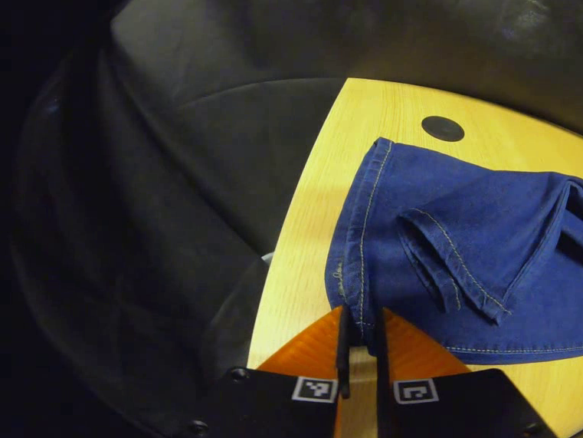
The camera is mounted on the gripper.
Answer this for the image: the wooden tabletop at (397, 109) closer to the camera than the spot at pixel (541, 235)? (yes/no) no
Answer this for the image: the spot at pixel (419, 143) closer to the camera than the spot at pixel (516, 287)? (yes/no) no
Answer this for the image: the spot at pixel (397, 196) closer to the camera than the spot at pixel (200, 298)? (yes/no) yes
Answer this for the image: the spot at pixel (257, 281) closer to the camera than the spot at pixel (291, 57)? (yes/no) no
